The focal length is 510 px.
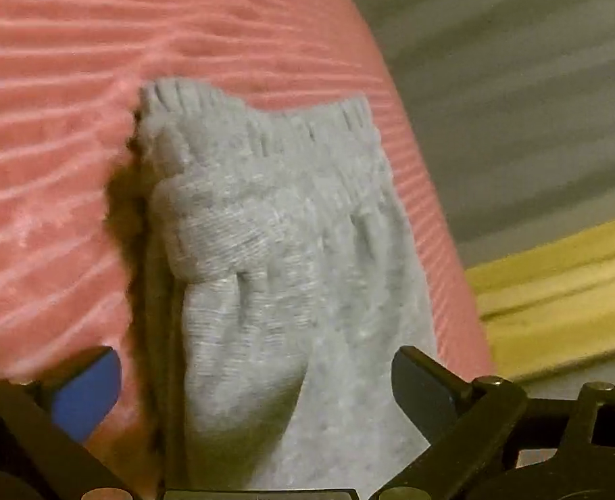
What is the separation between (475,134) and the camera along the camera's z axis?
44.22 inches

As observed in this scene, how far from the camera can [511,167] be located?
43.63 inches

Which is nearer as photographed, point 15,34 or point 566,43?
point 15,34

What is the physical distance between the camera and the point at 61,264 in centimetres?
14.9

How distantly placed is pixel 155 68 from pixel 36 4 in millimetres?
66

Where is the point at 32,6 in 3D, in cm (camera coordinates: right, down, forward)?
(-10.4, -9.3, 15.6)

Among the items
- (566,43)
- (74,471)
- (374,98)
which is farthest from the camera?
(566,43)

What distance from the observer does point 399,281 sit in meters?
0.257

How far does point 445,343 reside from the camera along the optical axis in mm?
420

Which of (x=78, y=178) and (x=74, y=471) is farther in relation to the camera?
(x=78, y=178)

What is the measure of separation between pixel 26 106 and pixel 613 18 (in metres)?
1.196

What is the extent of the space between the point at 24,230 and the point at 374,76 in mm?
407

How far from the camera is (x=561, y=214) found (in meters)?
1.082

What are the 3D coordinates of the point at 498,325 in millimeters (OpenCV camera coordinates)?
(495, 194, 1233)

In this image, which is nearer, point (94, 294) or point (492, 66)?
point (94, 294)

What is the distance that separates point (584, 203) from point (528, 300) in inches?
10.88

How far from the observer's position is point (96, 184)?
0.554 ft

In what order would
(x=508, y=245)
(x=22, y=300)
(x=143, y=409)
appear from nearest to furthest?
(x=22, y=300) < (x=143, y=409) < (x=508, y=245)

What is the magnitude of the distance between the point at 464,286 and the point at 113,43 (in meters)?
0.473

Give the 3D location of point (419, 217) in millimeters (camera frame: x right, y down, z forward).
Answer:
(103, -29, 458)

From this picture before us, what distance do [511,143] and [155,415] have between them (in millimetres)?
1113

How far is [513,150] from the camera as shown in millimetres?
1095

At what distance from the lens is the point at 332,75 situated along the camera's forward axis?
0.380 m
